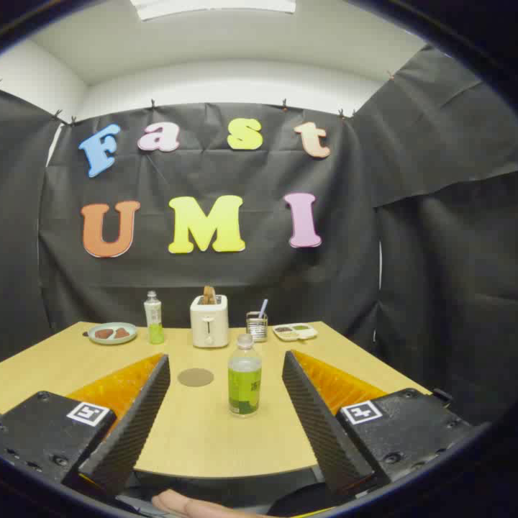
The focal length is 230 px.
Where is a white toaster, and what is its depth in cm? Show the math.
Location: (207, 314)
Opposite edges: (191, 322), (227, 320)
Size in pixels = √((227 − 191)² + (322 − 320)²) = 36 px
Physical size ≈ 12.0 cm
Depth = focal length × physical size ÷ size in pixels = 230 × 12.0 ÷ 36 = 76.7 cm
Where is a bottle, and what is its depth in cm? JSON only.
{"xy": [245, 357], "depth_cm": 36.2}
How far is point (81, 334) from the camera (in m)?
0.756
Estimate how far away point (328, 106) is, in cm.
103.3
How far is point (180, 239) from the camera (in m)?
1.015
